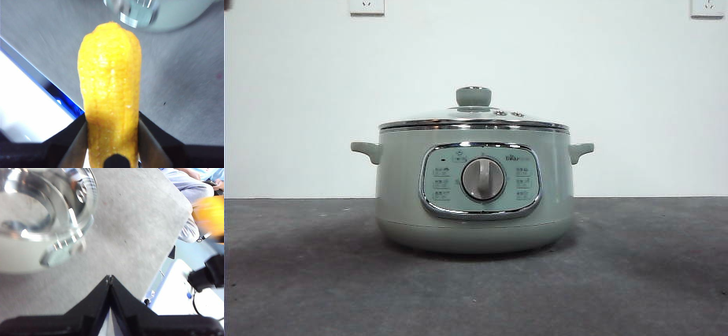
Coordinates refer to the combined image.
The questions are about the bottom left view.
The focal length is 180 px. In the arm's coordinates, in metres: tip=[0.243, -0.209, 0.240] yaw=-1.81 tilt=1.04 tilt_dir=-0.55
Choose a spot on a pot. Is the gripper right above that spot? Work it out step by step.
Pot: at (17, 257)
Where the gripper would land: (49, 330)
Error right in the picture ≈ -0.075 m
Error up in the picture ≈ 0.076 m
Picture right, in the arm's axes = (cos(yaw), sin(yaw)) = (cos(-1.81), sin(-1.81)) = (-0.237, -0.972)
Picture up, in the arm's axes = (-sin(yaw), cos(yaw)) = (0.972, -0.237)
Move = error right * picture right + error up * picture up = -0.075 * (-0.237, -0.972) + 0.076 * (0.972, -0.237) = (0.092, 0.055) m
Target = tip + move = (0.243, -0.209) + (0.092, 0.055) = (0.335, -0.154) m
Distance to move = sqrt(0.092^2 + 0.055^2) = 0.107 m
Lined up (within 0.02 m)? 0.107 >= 0.02, so no
